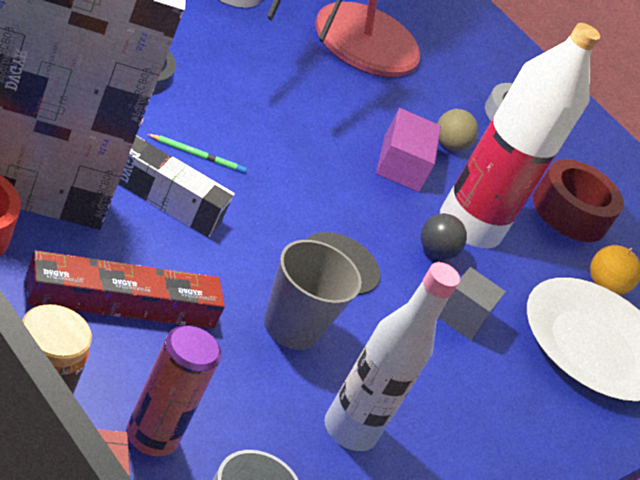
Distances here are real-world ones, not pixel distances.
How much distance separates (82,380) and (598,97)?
2527 millimetres

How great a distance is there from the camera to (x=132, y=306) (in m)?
1.43

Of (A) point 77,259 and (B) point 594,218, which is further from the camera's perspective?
(B) point 594,218

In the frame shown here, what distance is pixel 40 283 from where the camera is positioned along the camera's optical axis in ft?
4.55

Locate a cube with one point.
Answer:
[471, 303]

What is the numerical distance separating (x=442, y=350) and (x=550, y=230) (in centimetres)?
33.7

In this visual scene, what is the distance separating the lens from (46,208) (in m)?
1.50

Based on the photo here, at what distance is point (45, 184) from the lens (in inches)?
58.21

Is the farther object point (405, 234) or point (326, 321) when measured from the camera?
point (405, 234)

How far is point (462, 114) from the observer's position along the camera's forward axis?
6.139ft

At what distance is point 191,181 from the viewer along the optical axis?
5.140 feet

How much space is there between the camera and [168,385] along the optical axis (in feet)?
4.13

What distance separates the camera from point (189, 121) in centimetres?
172.8

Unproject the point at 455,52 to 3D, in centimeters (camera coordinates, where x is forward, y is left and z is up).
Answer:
(210.3, -20.4, 28.2)

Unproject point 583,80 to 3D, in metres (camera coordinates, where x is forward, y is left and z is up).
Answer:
(1.623, -0.305, 0.185)

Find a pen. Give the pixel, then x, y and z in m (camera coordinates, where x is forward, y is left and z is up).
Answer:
[199,153], at (1.678, 0.144, 0.104)

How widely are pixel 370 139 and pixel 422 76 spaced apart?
212 millimetres

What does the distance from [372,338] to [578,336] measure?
0.43 metres

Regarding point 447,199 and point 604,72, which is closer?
point 447,199
